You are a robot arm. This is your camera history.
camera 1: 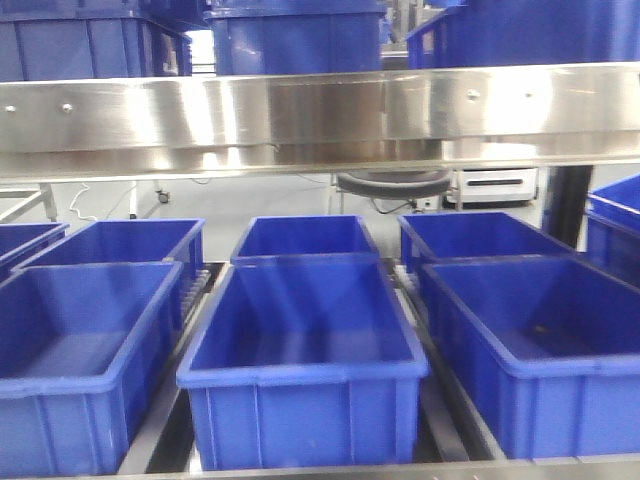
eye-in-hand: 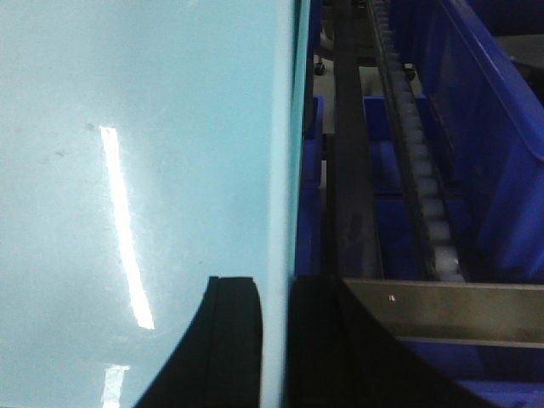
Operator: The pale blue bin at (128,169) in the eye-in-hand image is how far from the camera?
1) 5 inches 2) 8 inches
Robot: 2) 8 inches
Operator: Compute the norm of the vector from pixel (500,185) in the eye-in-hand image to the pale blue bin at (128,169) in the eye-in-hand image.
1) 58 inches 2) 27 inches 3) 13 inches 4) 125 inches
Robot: 3) 13 inches
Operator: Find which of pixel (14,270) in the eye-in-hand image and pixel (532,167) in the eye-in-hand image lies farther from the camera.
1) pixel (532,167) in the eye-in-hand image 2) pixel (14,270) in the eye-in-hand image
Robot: 1) pixel (532,167) in the eye-in-hand image
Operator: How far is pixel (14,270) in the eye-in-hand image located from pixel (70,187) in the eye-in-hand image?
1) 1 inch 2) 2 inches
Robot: 2) 2 inches
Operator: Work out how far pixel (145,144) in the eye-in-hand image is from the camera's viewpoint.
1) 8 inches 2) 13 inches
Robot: 1) 8 inches
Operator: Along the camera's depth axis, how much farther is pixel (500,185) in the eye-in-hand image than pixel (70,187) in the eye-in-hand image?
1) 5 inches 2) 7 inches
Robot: 2) 7 inches
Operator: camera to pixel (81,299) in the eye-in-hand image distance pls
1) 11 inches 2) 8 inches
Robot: 2) 8 inches
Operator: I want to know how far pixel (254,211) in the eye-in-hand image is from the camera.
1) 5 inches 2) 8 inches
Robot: 2) 8 inches
